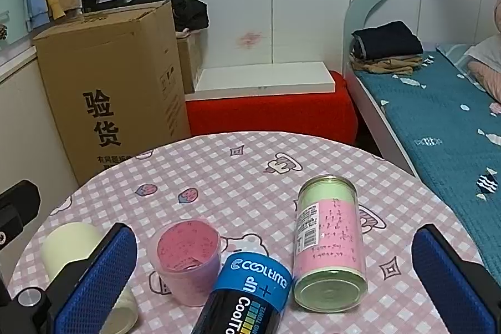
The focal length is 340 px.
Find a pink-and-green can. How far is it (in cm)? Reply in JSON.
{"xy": [328, 248], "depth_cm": 28.3}
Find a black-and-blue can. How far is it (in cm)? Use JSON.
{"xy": [238, 320], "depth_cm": 22.9}
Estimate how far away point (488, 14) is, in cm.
162.0
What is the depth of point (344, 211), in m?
0.323
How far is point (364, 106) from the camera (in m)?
1.450
